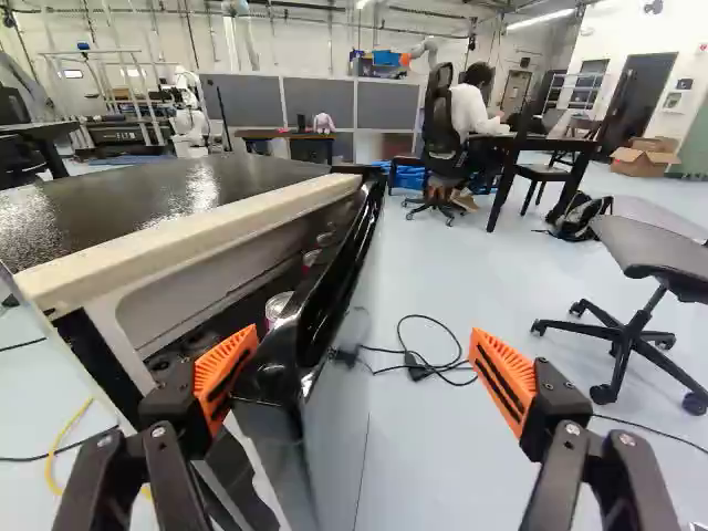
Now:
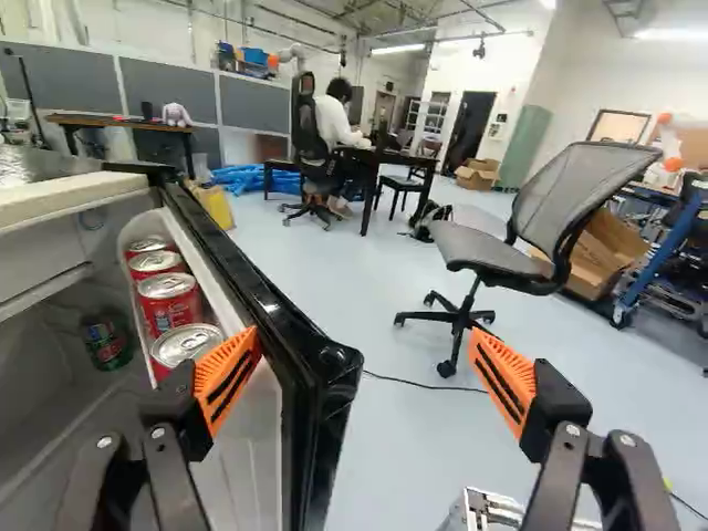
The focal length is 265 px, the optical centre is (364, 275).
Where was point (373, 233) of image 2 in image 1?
[501, 230]
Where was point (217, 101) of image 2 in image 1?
[354, 106]
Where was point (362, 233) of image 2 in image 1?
[489, 230]
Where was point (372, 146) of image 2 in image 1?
[511, 132]
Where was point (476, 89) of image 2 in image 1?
[646, 51]
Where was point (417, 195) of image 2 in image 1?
[560, 185]
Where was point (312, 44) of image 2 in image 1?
[440, 34]
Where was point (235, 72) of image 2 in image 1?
[370, 76]
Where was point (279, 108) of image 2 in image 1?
[408, 105]
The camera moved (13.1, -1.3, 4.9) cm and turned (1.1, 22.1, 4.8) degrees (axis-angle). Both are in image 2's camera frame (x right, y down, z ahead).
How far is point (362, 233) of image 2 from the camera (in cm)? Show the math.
Same point in image 1: (489, 230)
Lens distortion: small
Corrected for the turn = (489, 230) rotated by (-1.1, -22.1, -4.8) degrees = (375, 234)
Shift in x = 375 - 362 = 13 px
Pixels from centre = 375 - 364 = 11 px
Depth = (focal length · move right - pixels from centre · move ahead) / shift = (265 · 13.1 - 11 · 4.9) / 13 = (3471.5 - 53.9) / 13 = 3417.6 / 13 = 262.9 cm
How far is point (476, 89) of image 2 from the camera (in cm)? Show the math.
Same point in image 1: (646, 51)
Lens distortion: too large to triangulate
Estimated depth ≈ 629.6 cm
